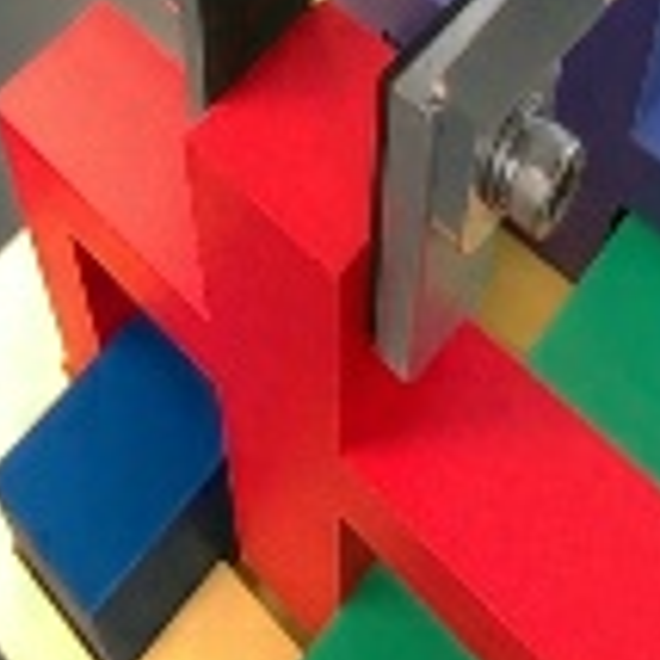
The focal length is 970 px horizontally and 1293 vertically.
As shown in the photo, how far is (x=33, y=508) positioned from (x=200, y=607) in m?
0.042

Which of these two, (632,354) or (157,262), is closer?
(157,262)

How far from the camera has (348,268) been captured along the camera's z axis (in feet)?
0.450

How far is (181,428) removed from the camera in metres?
0.207

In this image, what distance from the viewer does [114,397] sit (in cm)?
21.0

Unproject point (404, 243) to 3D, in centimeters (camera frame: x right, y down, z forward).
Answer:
(1.0, -0.9, 13.2)

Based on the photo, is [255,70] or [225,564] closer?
[255,70]

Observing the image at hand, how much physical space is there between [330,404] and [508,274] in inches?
4.49

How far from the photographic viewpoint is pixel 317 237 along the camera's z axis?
13.9 centimetres

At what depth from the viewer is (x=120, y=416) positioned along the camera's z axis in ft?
0.683

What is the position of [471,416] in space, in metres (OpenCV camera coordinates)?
(0.024, 0.011, 0.163)

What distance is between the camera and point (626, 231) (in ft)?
0.744

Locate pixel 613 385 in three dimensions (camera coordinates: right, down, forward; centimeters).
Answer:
(6.0, 0.9, 20.8)

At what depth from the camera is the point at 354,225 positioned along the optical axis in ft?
0.460

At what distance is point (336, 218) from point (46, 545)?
0.303ft

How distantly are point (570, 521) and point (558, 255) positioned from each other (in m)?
0.108

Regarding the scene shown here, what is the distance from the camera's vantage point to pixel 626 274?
22.1 cm

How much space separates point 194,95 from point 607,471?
0.265ft

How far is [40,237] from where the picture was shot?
222 mm

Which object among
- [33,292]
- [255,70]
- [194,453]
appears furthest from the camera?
[33,292]

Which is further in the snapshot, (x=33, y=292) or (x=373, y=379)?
(x=33, y=292)

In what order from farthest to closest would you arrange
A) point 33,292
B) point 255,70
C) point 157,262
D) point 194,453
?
point 33,292 > point 194,453 > point 157,262 > point 255,70
